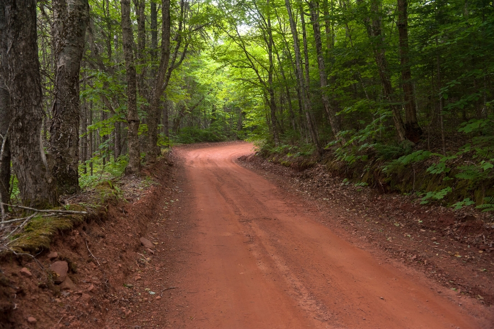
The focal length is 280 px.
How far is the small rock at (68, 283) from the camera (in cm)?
334.8
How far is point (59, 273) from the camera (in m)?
3.381
